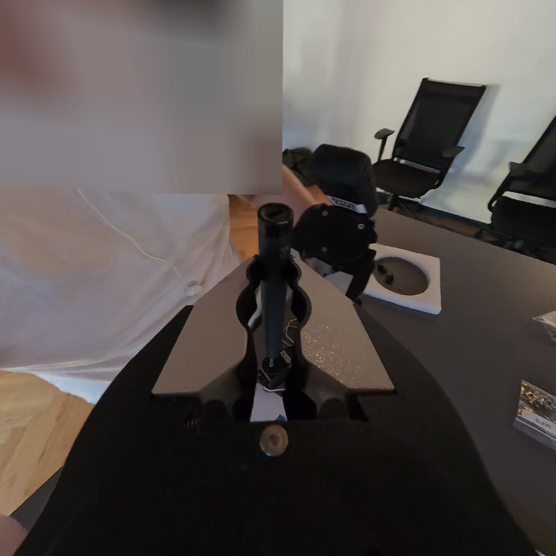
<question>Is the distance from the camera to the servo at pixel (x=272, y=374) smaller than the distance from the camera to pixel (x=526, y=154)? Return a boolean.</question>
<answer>true</answer>
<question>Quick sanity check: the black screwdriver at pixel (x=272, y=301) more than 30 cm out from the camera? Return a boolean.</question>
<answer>false</answer>
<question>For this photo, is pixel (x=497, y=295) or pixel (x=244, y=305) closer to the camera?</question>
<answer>pixel (x=244, y=305)</answer>
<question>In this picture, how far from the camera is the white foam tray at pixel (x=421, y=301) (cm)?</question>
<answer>34.3 cm</answer>
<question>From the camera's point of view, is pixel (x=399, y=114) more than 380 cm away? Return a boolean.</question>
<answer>false</answer>
